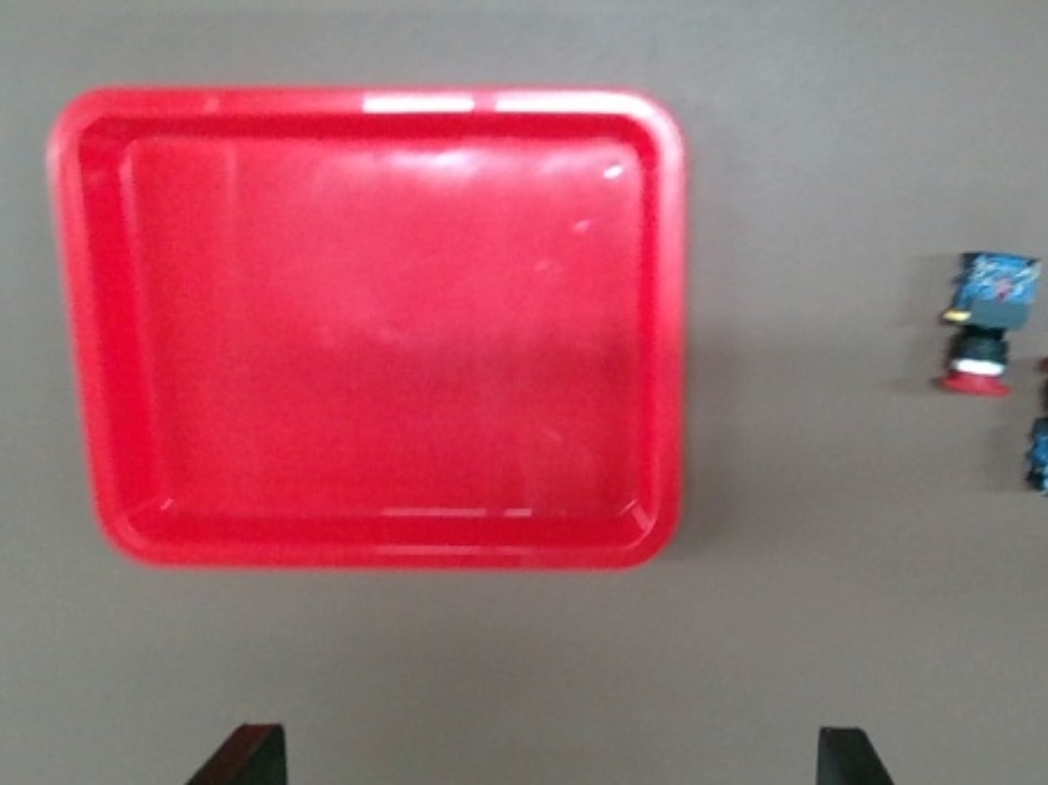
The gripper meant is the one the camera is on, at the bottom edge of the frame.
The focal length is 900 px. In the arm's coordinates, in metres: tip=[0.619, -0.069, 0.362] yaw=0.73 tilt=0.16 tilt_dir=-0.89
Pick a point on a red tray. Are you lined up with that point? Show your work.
Red tray: pixel (372, 328)
Where the gripper would land: (598, 359)
Error right in the picture ≈ -0.129 m
Error up in the picture ≈ 0.020 m
Picture right, in the arm's axes = (cos(yaw), sin(yaw)) = (cos(0.73), sin(0.73)) = (0.745, 0.667)
Picture up, in the arm's axes = (-sin(yaw), cos(yaw)) = (-0.667, 0.745)
Move = error right × picture right + error up × picture up = -0.129 × (0.745, 0.667) + 0.020 × (-0.667, 0.745) = (-0.109, -0.071) m
New position = tip + move = (0.619, -0.069) + (-0.109, -0.071) = (0.510, -0.140) m
Distance to move = √((-0.109)² + (-0.071)²) = 0.130 m
Lined up (within 0.02 m)? 0.130 ≥ 0.02, so no
